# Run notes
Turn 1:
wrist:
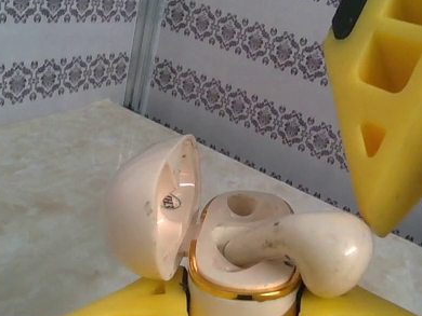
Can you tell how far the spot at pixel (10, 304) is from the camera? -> That's 40.9 cm.
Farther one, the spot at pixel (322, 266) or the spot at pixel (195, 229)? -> It would be the spot at pixel (195, 229).
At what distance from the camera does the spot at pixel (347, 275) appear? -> 6.9 cm.
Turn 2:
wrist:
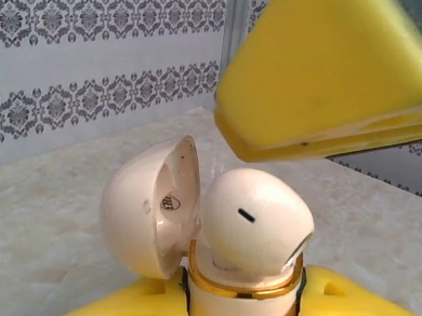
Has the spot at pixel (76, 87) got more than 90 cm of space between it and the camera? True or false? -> false
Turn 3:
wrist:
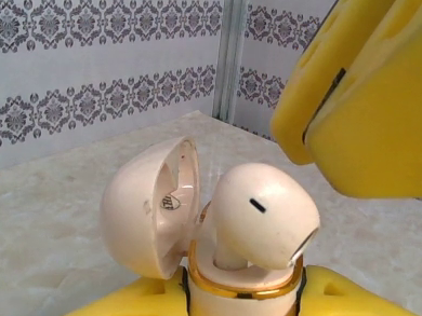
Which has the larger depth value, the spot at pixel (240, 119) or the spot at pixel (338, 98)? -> It's the spot at pixel (240, 119).
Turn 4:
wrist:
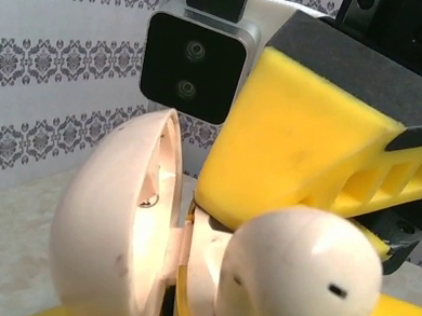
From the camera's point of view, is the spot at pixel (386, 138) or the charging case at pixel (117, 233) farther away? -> The spot at pixel (386, 138) is farther.
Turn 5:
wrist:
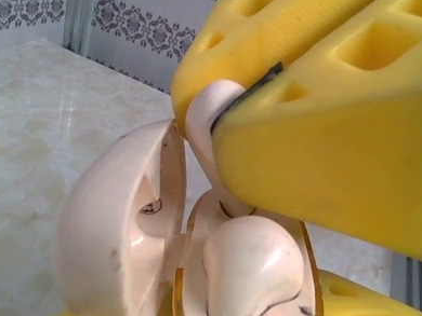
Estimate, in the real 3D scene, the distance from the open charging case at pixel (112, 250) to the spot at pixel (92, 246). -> Best guess: 0.3 cm.
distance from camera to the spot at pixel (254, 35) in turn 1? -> Depth: 78.0 cm.
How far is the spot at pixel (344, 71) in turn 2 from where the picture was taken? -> 6.7 cm or so.
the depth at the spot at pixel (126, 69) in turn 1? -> I'd say 91.2 cm.
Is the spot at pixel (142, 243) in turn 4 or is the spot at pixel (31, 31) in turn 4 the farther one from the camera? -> The more distant is the spot at pixel (31, 31) in turn 4.
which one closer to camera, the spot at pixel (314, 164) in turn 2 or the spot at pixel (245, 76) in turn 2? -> Looks like the spot at pixel (245, 76) in turn 2.
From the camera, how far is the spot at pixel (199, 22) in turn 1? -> About 83.2 cm from the camera.
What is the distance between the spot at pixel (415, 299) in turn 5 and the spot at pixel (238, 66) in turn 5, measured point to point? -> 48.6 cm
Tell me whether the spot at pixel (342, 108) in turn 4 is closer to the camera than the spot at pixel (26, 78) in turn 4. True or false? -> true
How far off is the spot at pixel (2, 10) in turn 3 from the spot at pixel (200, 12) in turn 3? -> Straight line: 38.1 cm.
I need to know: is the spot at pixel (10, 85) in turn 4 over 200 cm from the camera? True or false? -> false
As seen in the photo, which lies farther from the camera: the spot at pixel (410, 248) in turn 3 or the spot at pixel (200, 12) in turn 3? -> Farther: the spot at pixel (200, 12) in turn 3
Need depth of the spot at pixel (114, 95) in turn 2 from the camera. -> 73.9 cm or so.
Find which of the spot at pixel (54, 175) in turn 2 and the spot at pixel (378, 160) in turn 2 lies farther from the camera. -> My answer is the spot at pixel (378, 160) in turn 2.
